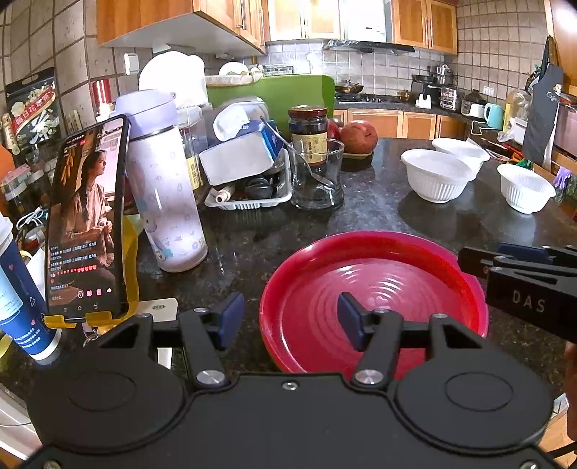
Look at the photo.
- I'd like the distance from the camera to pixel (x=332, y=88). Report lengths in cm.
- 61.9 centimetres
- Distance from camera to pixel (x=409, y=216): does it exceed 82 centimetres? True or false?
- false
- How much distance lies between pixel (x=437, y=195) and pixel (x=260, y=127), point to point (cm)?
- 28.7 centimetres
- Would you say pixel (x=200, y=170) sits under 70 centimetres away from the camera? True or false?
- true
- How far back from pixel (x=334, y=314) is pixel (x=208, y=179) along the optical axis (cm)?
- 16.8 centimetres
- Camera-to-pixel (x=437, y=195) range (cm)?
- 36.0 centimetres
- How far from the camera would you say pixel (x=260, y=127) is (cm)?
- 38.4 centimetres
